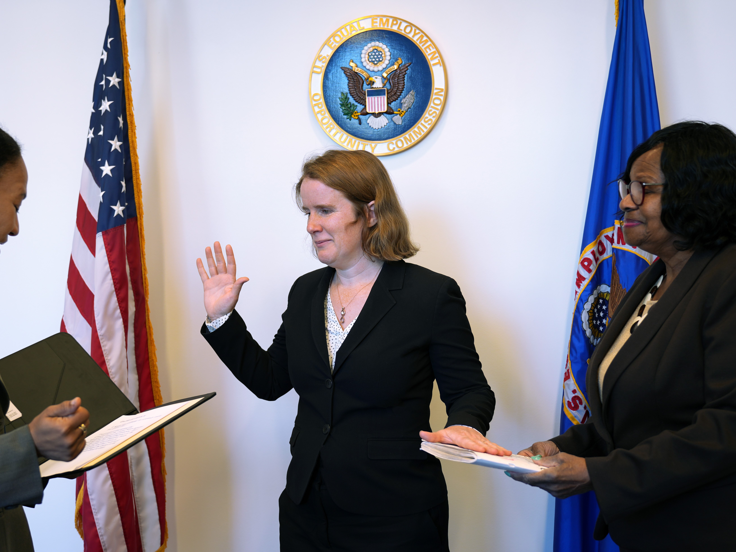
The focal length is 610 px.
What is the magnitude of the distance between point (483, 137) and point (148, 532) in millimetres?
2130

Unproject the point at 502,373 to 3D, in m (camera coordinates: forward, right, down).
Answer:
(2.58, 0.56, 0.41)

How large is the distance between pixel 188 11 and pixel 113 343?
1500 mm

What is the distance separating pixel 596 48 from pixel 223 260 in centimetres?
169

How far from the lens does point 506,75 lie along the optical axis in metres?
2.53

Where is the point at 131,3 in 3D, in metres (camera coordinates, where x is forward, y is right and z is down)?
(2.66, -1.07, -1.23)

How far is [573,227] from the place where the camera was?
2528 millimetres

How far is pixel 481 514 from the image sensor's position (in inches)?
103

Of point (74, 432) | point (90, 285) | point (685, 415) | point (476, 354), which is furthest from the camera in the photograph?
point (90, 285)

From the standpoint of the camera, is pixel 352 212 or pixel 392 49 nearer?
pixel 352 212

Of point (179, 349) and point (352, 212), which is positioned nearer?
point (352, 212)

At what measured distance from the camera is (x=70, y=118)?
2.70 m

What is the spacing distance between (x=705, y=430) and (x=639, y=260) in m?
1.01

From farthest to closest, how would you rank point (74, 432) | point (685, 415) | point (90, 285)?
point (90, 285) > point (685, 415) > point (74, 432)

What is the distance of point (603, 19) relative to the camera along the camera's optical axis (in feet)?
8.16

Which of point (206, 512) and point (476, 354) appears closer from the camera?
point (476, 354)

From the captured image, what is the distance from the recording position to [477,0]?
100 inches

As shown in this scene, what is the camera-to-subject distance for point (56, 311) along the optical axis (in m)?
2.72

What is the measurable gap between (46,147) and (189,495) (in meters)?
1.73

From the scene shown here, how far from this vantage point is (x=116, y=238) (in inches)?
93.6

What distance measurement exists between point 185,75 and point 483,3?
51.8 inches

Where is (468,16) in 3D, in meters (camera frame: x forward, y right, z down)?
(2.56, 0.41, -1.08)

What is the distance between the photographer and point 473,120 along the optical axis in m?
2.56
